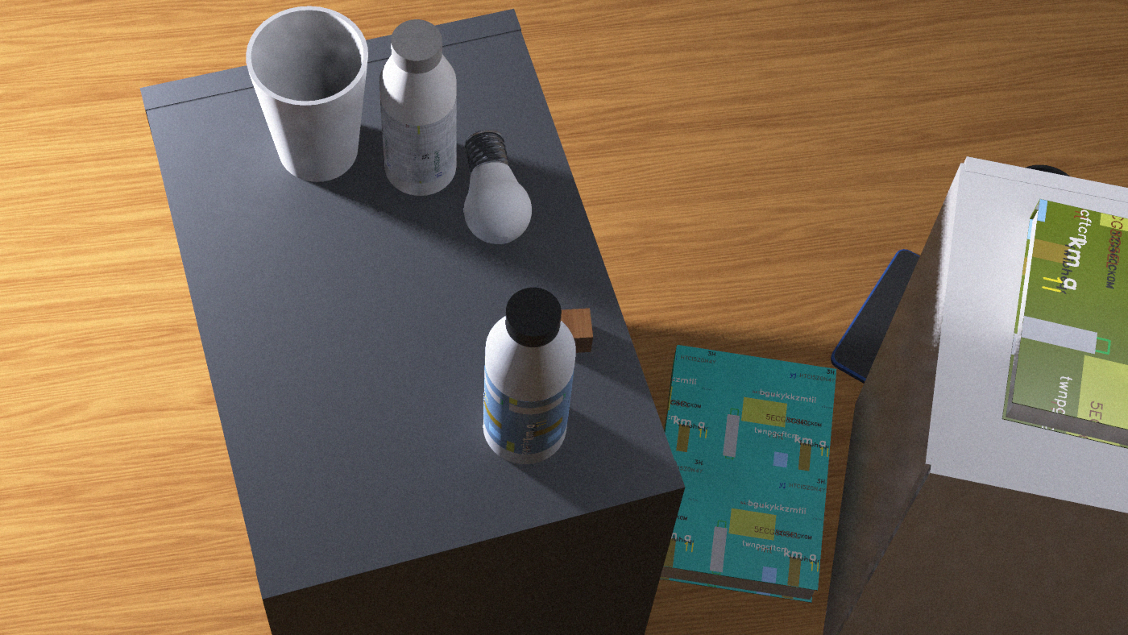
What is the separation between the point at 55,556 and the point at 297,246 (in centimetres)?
50.3

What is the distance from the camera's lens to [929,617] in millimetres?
1402

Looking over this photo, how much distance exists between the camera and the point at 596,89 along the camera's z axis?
5.878ft

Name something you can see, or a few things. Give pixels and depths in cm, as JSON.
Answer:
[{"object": "bottle", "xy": [528, 379], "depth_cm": 102.4}]

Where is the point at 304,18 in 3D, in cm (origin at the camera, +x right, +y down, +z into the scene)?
(-16.0, -18.4, 114.8)

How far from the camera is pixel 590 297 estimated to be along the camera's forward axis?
1.18m

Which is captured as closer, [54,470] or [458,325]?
[458,325]

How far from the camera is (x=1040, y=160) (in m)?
1.78

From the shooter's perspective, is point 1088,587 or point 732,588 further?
point 732,588

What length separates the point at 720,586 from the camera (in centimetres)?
155.9

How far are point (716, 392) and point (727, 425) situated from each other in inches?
1.24

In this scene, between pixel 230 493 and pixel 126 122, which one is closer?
pixel 230 493

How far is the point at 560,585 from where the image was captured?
120.7cm

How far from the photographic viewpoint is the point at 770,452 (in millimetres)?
1587

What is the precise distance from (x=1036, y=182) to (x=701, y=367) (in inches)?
16.15

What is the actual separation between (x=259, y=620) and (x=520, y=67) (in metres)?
0.54

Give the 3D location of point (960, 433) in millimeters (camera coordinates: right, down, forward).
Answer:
(256, 75, 1203)

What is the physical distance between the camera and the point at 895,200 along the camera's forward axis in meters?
1.75
